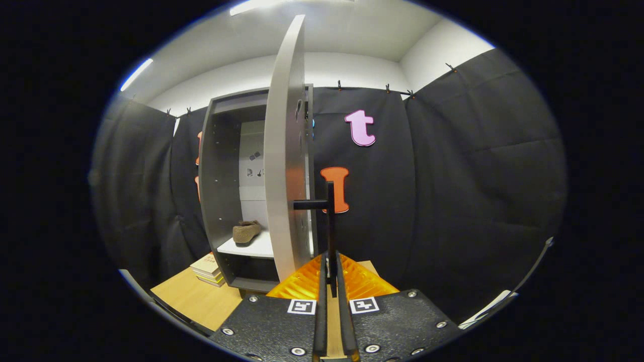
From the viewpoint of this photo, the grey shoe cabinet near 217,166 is fifty-one centimetres away.
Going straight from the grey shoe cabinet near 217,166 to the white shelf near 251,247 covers thirty-six centimetres.
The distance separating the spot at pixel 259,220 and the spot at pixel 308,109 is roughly fifty-nine centimetres.
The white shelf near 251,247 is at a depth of forty-nine centimetres.
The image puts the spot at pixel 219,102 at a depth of forty-two centimetres.
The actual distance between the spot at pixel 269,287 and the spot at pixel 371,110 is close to one hundred sixteen centimetres.
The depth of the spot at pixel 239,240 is forty-seven centimetres.
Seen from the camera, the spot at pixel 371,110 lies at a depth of eighty-nine centimetres.
